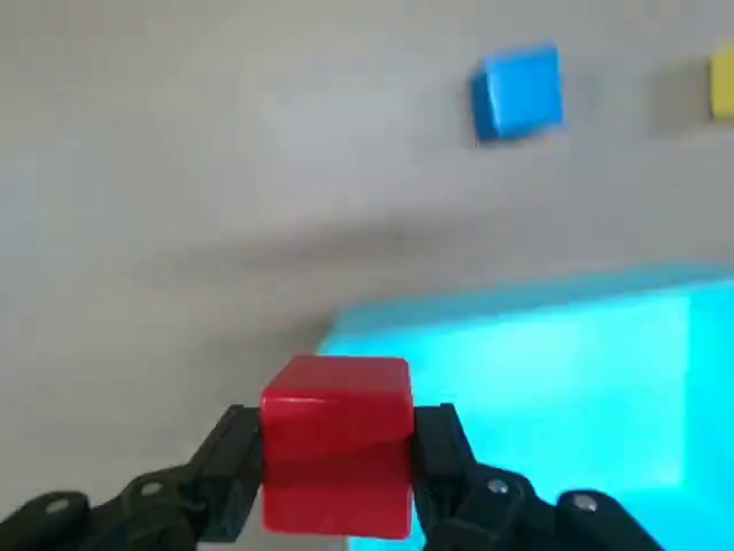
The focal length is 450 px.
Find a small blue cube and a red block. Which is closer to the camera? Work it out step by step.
Small blue cube: pixel (516, 85), depth ≈ 29.3 cm
Red block: pixel (337, 413), depth ≈ 12.3 cm
Comparison: 12.3 < 29.3
Closer to the camera: red block
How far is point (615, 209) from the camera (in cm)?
36.1
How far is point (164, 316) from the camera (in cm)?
37.0
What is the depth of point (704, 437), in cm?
38.8
